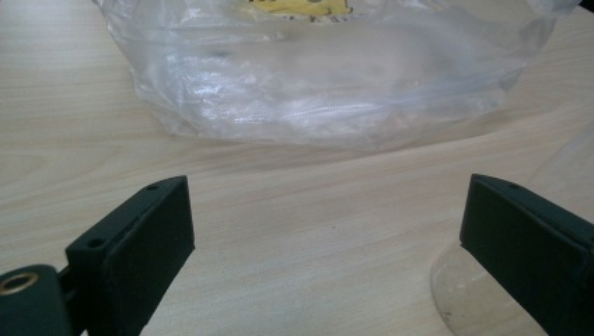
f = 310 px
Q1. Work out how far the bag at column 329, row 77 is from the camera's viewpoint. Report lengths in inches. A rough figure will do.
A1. 11 inches

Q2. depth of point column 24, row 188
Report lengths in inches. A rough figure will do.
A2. 7 inches

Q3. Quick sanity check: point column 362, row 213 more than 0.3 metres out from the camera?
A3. no

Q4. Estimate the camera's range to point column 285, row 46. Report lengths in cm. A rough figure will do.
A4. 30 centimetres

